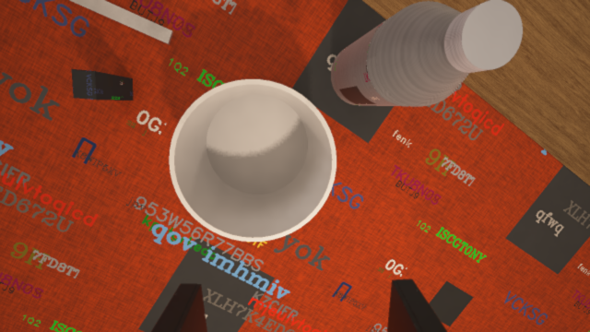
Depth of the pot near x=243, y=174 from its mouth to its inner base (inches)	4 in
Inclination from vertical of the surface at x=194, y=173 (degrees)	2 degrees
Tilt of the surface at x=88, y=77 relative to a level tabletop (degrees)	0 degrees
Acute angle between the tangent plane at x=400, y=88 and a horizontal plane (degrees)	63 degrees
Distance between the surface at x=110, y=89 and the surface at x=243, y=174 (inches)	6 in
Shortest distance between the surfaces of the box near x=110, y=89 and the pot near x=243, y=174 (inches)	3 in
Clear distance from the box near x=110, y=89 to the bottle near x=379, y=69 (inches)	8 in
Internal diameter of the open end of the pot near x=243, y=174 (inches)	5 in
